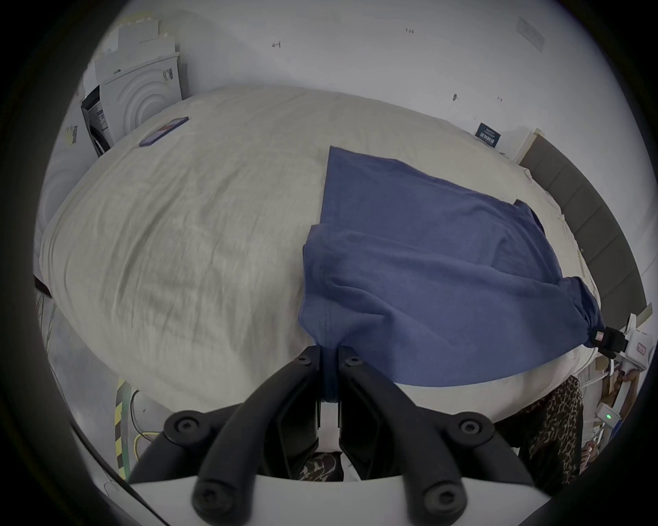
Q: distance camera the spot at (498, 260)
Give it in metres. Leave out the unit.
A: 0.213
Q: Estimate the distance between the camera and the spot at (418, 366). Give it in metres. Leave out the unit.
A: 0.143
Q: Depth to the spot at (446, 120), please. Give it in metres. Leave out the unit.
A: 0.777
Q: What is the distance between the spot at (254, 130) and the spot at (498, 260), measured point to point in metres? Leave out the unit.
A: 0.495
